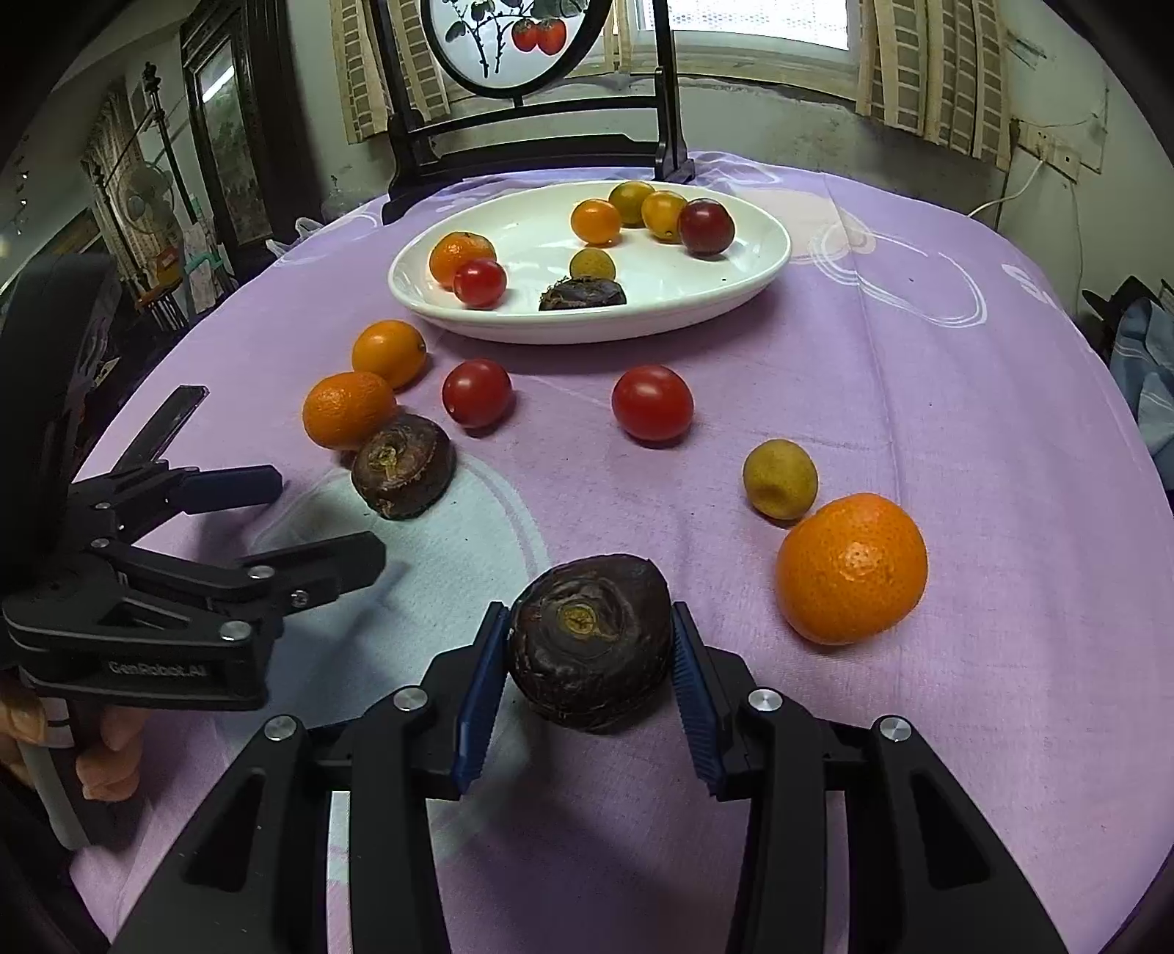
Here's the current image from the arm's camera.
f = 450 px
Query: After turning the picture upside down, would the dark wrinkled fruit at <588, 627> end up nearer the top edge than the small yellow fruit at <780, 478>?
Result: yes
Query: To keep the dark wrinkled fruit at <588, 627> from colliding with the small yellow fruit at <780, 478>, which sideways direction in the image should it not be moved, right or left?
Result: right
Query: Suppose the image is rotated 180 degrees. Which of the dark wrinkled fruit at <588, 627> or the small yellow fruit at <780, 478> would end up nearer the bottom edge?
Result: the small yellow fruit
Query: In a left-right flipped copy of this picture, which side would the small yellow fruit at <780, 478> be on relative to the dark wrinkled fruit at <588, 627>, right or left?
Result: left
